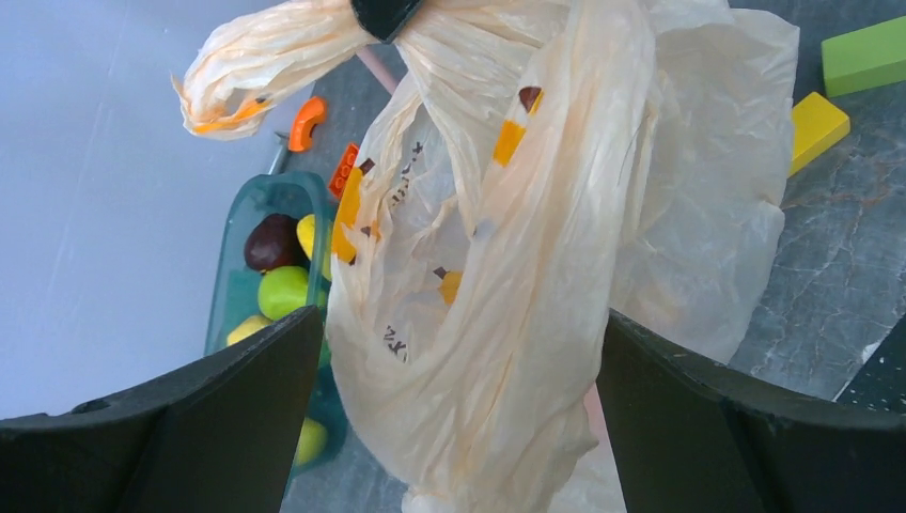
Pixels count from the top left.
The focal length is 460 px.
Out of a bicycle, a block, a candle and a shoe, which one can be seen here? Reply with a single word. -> Block
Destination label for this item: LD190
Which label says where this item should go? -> The item should go to LD190.
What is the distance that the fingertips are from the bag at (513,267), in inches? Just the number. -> 1.5
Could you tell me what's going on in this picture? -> A dark two-fingered gripper is positioned around a crumpled, translucent pale bag on a grey surface, with a teal container of fruit-like items and some colourful blocks nearby.
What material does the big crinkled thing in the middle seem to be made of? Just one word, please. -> Plastic
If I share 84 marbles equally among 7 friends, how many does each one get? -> Each friend gets 12 marbles.
